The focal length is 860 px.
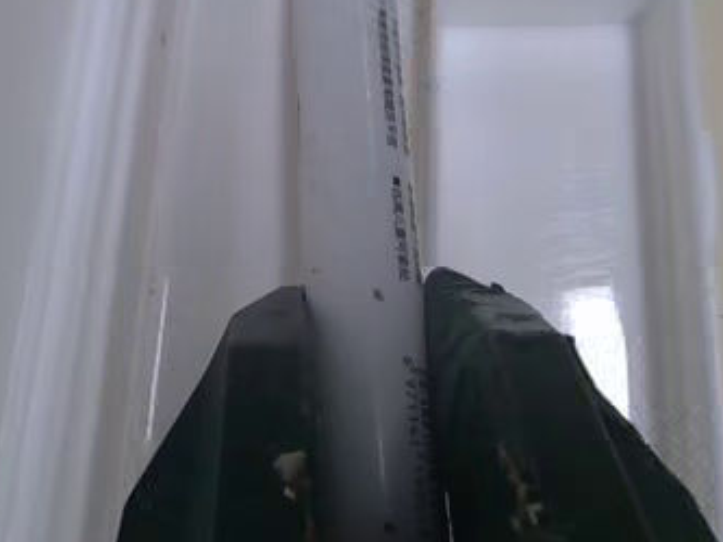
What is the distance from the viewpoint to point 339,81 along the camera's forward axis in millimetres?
103

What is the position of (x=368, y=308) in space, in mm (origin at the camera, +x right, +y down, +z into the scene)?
(1, 4, 91)

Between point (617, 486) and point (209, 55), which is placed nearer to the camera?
point (617, 486)

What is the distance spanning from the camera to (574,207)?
0.564 feet

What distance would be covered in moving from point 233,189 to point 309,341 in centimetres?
9.6

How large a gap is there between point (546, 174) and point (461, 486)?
107 mm

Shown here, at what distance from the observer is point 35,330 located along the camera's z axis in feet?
0.540

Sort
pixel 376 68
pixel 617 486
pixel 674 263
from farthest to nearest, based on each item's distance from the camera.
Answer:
pixel 674 263
pixel 376 68
pixel 617 486

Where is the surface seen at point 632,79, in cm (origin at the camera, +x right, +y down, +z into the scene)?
(5.5, -3.9, 17.9)

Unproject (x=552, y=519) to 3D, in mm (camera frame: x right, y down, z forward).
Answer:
(14, 18, 64)

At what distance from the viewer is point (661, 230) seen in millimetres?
170

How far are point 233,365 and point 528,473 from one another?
0.026 m

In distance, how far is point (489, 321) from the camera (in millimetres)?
80

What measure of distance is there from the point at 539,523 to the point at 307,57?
2.57 inches

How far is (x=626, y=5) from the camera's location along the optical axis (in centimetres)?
18.3

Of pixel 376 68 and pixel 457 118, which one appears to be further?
pixel 457 118

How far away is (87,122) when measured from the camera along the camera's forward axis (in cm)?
17.8

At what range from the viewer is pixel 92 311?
0.546 ft

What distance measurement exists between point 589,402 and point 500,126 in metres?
0.115

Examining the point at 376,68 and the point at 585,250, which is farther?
the point at 585,250

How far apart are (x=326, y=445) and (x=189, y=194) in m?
0.100

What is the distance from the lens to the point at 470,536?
77mm

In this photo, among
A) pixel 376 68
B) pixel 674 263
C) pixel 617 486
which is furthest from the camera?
pixel 674 263
